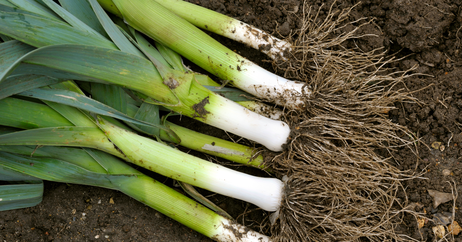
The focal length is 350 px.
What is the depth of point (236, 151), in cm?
43.8
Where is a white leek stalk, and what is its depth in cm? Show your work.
Position in the image: (195, 168)
Opposite edges: (99, 125), (281, 200)
Apparent size = √((281 − 99)² + (200 − 125)²) = 197 px
Real size ≈ 22.7 cm
Depth = focal length × real size ÷ apparent size = 350 × 22.7 ÷ 197 = 40.3 cm
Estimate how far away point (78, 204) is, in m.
0.439
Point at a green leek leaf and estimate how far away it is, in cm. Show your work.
Position in the image: (86, 104)
Opposite edges: (18, 93), (179, 139)
Apparent size = √((179 − 18)² + (139 − 93)²) = 167 px
Real size ≈ 17.4 cm
Depth = focal length × real size ÷ apparent size = 350 × 17.4 ÷ 167 = 36.5 cm
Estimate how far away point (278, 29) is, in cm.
46.6
